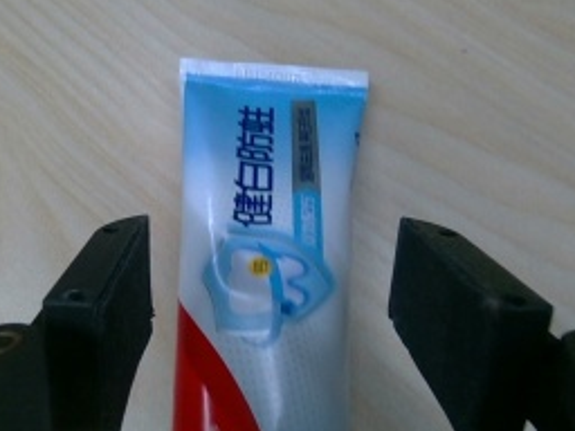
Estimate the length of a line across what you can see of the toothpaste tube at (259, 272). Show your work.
True size ≈ 4.2 cm
Endpoints: (180, 271), (346, 275)
Size in the image = √((346 - 180)² + (275 - 271)²) = 166 px
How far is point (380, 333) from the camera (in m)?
0.137
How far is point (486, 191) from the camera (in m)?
0.147
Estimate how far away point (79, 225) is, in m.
0.151
